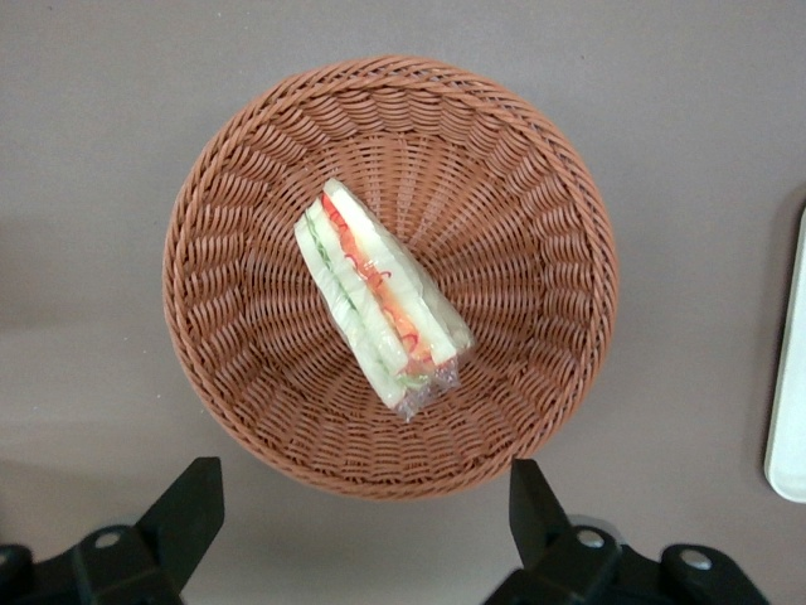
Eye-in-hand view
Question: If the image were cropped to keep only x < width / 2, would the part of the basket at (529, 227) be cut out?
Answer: yes

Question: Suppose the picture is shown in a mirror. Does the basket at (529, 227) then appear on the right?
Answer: no

